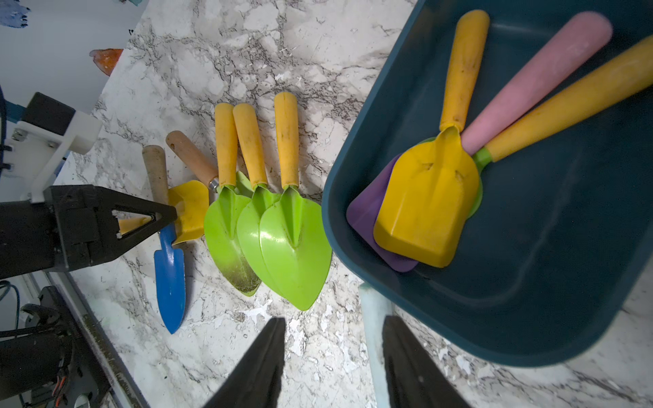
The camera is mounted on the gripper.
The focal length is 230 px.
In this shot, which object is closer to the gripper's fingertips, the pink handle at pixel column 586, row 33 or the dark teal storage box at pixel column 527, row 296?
The dark teal storage box.
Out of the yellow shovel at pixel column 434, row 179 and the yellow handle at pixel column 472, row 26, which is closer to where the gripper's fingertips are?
The yellow shovel.
